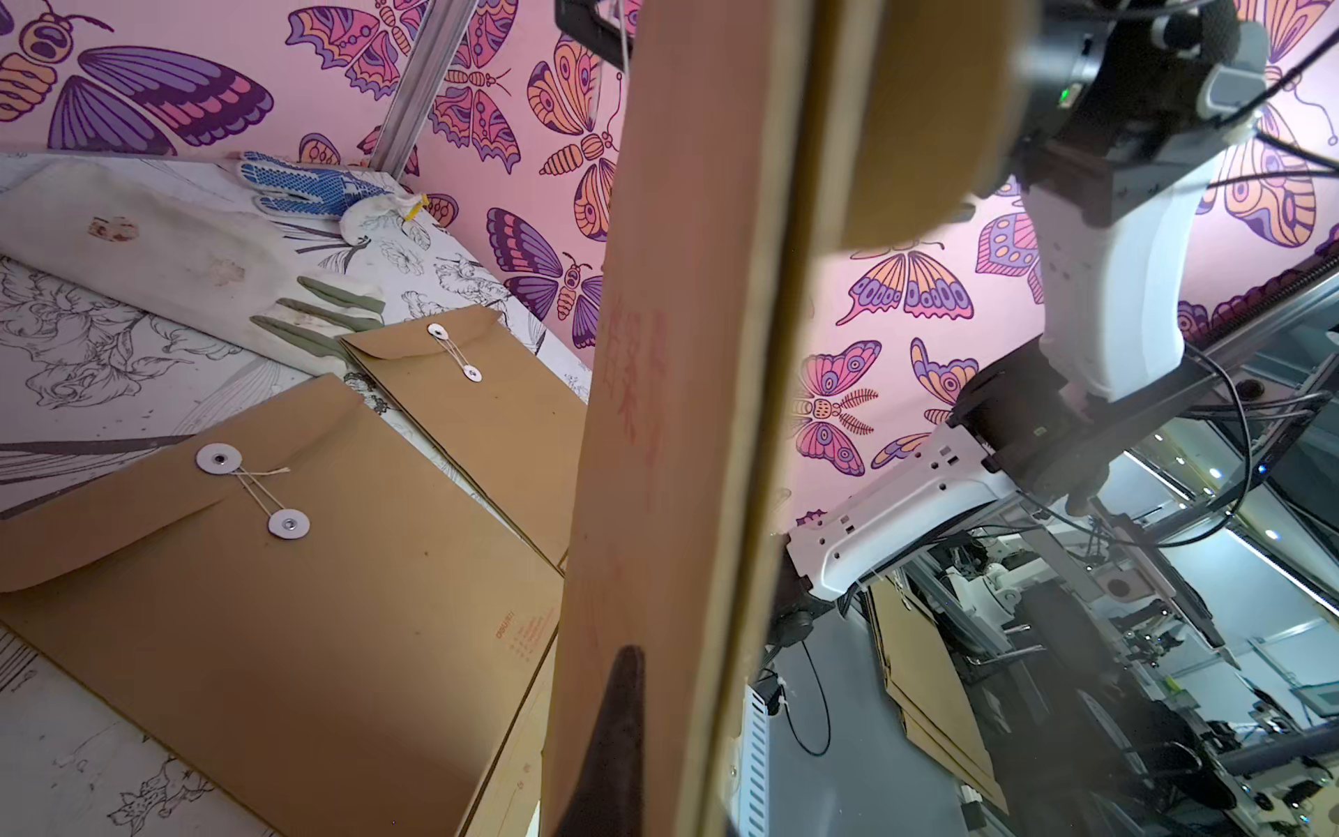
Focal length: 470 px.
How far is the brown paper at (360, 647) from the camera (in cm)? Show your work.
Physical size ≈ 30.0 cm
Opposite edges: (128, 468), (499, 754)
Size in pixels = sqrt((499 - 128)^2 + (754 - 468)^2) = 468 px
Distance = focal length * physical size / size in pixels = 470 * 30.0 / 468 = 30.1 cm
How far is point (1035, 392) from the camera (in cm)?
37.9
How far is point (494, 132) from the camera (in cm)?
72.7
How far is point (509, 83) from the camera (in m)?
0.697
